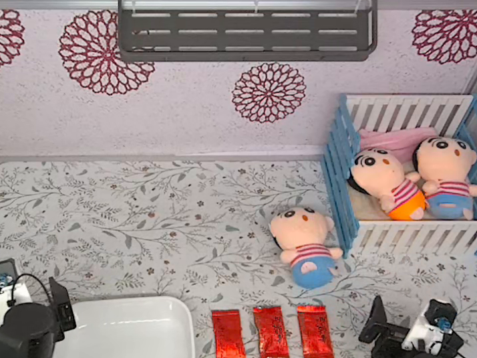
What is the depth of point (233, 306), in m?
0.973
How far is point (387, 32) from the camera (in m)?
1.037
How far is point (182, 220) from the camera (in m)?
1.131
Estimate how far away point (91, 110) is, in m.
1.176
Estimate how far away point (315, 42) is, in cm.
95.4
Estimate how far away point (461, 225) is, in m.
0.994
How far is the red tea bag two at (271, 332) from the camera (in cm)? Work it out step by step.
True size ≈ 9.2 cm
Opposite edges: (267, 307), (275, 357)
Size in the image = √((275 - 267)² + (357 - 307)²) = 51 px
Focal length ≈ 500 px
Depth = focal length · true size / size in the image = 500 · 9.2 / 51 = 90.2 cm
